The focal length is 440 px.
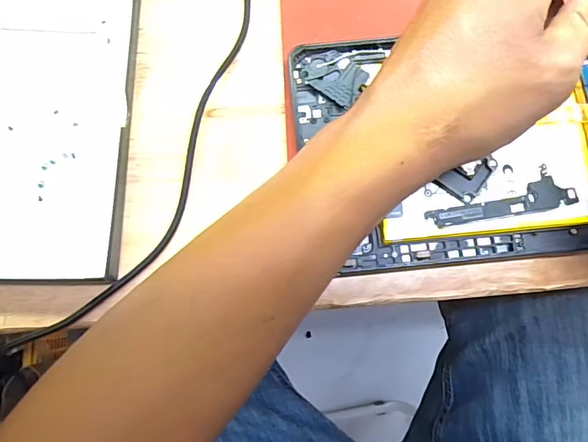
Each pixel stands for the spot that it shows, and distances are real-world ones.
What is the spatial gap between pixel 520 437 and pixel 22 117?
38.3 centimetres

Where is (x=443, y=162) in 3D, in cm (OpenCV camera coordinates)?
(5.8, -2.3, 17.5)

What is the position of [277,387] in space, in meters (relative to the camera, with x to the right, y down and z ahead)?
(-0.016, 0.155, 0.413)

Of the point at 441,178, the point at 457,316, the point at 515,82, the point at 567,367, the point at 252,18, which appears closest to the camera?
the point at 515,82

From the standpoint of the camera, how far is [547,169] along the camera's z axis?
231 mm

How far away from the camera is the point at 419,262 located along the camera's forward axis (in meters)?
0.223

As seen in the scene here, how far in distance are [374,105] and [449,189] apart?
0.074m

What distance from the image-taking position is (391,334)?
94.0 centimetres

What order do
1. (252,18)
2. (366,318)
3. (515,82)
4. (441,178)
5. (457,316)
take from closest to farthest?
(515,82)
(441,178)
(252,18)
(457,316)
(366,318)

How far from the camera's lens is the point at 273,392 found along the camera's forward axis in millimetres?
405

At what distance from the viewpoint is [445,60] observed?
0.170 m

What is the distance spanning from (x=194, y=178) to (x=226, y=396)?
0.112m

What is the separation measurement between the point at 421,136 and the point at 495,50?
0.040 m

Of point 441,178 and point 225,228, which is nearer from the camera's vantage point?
point 225,228

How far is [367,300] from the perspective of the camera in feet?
0.751

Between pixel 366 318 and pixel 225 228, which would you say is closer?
pixel 225 228

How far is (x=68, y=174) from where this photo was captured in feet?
0.767

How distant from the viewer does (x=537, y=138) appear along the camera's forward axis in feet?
0.773

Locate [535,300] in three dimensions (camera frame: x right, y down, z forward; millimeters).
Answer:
(166, 55, 316)

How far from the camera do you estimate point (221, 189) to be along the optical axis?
24.4 centimetres

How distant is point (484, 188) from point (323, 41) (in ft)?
0.377

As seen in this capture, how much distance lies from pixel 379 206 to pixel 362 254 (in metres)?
0.054
